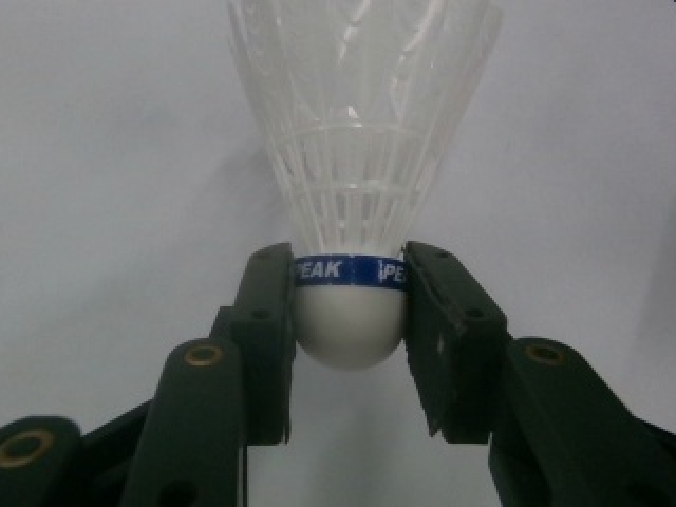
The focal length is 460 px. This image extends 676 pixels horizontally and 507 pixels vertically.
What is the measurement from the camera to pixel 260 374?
0.240ft

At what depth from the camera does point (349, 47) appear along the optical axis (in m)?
0.07

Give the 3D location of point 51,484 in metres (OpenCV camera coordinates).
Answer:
(-0.032, 0.026, 0.049)

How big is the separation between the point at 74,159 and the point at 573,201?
187 millimetres

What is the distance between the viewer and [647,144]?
229 mm

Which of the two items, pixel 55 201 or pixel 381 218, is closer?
pixel 381 218

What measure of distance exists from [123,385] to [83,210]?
51 millimetres

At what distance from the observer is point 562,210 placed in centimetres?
19.2

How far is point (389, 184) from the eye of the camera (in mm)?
80

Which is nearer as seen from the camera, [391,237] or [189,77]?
[391,237]

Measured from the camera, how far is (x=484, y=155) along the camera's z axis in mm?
190

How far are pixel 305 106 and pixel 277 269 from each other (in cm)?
3.1

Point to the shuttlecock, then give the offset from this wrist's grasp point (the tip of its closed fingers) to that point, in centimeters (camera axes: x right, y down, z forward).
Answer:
[353,159], offset (0.1, -2.3, -3.5)

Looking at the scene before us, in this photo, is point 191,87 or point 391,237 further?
point 191,87

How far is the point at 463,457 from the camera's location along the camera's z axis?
5.39 inches

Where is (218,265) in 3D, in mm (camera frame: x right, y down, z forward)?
(-35, 3, 132)

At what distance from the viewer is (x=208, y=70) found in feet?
0.52

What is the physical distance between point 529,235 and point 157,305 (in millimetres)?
137
